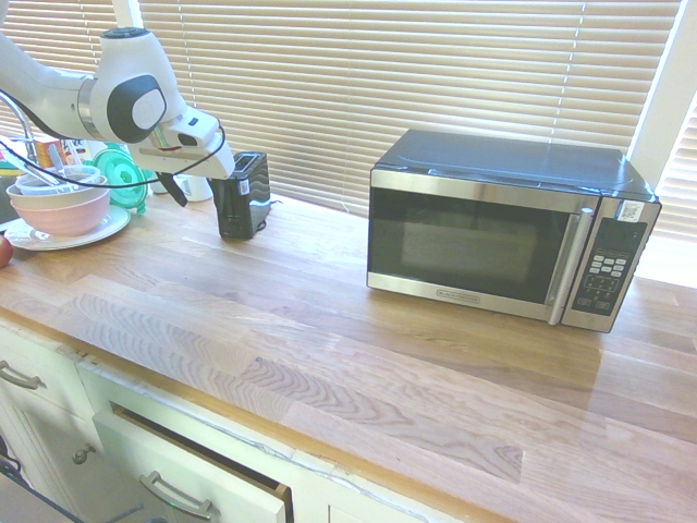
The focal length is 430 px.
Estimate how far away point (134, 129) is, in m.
0.614
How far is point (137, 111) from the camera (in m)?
0.610
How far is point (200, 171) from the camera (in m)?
0.786
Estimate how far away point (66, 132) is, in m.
0.630
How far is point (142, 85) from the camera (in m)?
0.610
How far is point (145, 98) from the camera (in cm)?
61.7
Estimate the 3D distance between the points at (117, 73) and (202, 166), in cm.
20.7
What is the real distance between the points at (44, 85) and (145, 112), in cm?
13.6
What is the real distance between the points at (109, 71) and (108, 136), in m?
0.088
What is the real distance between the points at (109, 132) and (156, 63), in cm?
13.0
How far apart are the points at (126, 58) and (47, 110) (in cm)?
13.4
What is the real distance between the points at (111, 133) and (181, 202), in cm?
28.2
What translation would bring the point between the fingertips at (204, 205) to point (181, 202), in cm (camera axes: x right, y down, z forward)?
-4.5, -0.6, -0.6
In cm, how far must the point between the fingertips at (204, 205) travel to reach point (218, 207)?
4.7
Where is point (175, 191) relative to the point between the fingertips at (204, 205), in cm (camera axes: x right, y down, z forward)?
-4.7, -2.5, -2.8
